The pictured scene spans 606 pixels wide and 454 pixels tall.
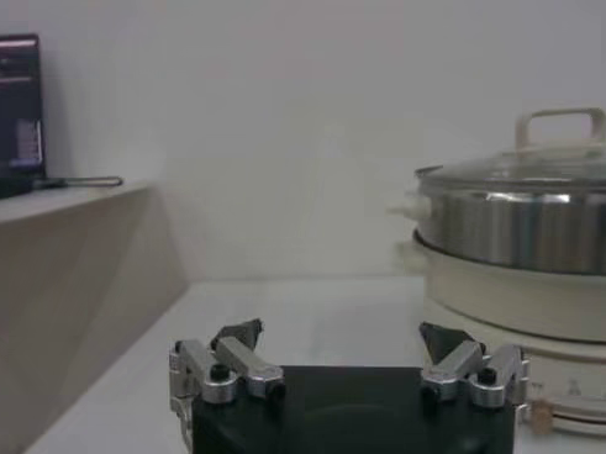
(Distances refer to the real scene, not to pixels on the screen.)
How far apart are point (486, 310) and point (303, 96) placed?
49.7 cm

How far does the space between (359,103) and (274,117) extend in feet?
0.499

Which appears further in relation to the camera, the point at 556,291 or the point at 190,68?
the point at 190,68

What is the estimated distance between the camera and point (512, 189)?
1.044ft

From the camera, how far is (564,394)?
320 mm

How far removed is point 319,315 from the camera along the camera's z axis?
0.612 metres

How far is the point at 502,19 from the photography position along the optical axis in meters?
0.656

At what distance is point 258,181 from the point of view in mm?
750

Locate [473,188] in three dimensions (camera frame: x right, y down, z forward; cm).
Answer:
(14.8, -3.4, 34.3)

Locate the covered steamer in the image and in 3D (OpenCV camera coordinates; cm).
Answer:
(572, 248), at (20.6, 1.6, 29.7)

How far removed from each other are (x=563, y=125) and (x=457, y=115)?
6.94 inches

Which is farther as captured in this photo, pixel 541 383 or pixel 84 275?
pixel 84 275

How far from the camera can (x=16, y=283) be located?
0.827 meters

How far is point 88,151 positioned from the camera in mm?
764

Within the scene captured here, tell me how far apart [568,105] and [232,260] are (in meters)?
0.665

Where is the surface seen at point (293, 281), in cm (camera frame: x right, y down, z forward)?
(-1.7, 10.2, 75.8)

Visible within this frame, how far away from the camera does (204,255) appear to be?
78.7 cm

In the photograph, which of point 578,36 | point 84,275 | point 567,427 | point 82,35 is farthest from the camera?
point 84,275
